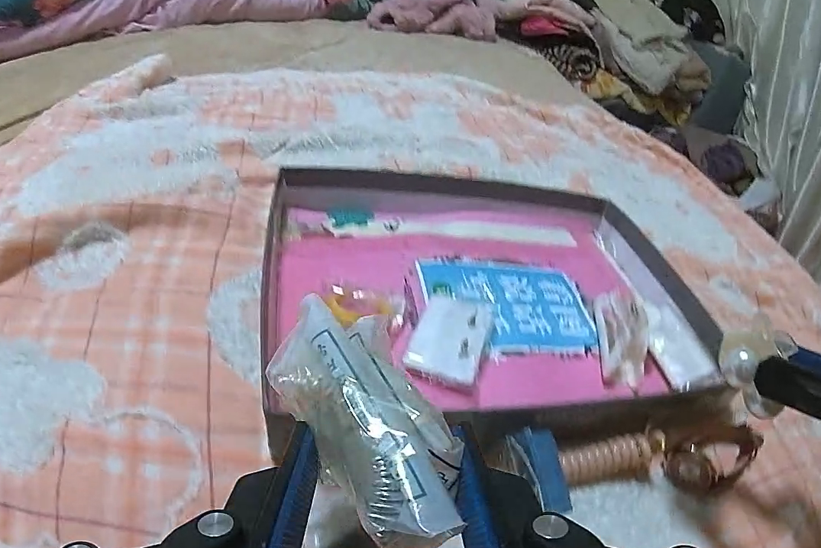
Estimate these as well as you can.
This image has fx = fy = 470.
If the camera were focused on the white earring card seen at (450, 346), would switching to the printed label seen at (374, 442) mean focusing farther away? No.
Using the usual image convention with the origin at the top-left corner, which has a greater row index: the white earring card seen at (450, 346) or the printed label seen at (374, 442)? The printed label.
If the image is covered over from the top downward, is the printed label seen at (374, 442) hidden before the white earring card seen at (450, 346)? No.
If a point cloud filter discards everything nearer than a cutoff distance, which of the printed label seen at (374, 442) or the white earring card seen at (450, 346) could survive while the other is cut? The white earring card.
